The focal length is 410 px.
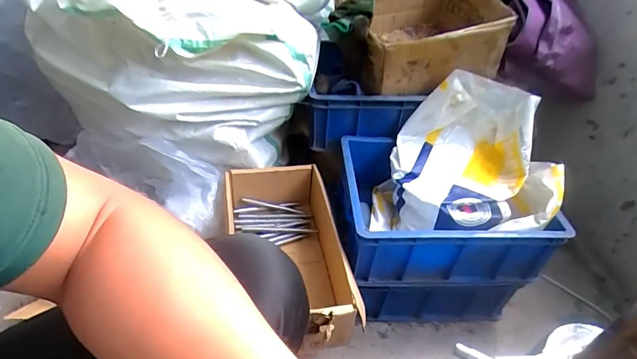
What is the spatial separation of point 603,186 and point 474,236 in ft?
1.819

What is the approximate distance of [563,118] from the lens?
3.488ft

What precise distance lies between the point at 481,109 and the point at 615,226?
486 millimetres

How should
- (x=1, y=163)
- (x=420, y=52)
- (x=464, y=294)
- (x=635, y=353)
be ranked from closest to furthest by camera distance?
1. (x=1, y=163)
2. (x=635, y=353)
3. (x=420, y=52)
4. (x=464, y=294)

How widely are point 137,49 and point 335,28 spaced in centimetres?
38.8

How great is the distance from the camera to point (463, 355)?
1.204 feet

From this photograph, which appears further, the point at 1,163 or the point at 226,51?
the point at 226,51

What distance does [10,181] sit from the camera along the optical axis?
242mm

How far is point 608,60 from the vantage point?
3.139 ft

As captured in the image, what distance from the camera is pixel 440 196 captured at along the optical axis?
0.774 metres

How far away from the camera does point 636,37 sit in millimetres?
909

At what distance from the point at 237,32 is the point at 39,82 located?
0.639 metres

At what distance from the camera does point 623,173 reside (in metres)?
0.978

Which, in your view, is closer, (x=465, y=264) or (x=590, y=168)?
(x=465, y=264)

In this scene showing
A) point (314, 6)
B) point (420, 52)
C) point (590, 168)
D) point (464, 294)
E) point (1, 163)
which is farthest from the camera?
point (590, 168)

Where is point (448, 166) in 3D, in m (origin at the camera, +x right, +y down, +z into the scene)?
(0.265, -0.025, 0.828)

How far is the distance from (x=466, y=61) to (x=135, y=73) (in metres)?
0.639

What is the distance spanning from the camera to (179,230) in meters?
0.316

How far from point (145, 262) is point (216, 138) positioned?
0.588 metres

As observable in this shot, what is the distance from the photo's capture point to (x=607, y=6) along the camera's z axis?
113.8 cm

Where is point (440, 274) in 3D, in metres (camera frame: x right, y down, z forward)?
(0.231, 0.180, 0.772)

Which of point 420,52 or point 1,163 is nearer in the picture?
point 1,163

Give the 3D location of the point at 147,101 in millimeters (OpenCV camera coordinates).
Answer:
(-324, -148, 771)
